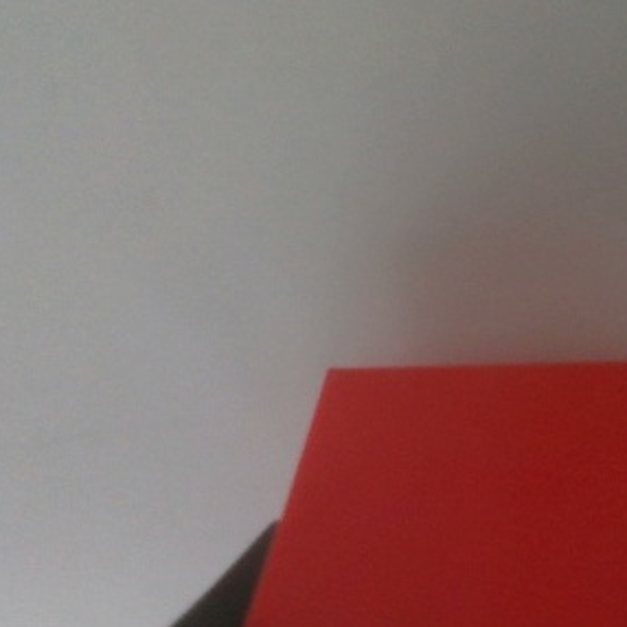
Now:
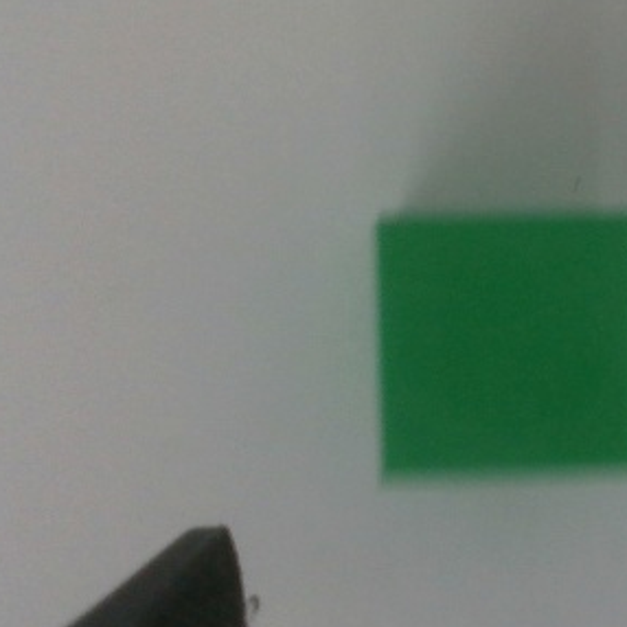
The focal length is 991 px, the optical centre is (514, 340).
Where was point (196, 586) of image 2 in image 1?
on the gripper
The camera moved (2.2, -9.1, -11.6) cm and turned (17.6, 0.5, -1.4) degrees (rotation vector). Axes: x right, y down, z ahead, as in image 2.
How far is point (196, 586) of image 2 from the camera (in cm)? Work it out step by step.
Same point in image 1: it moves with the camera, so can't triangulate
Estimated depth ≈ 10.4 cm
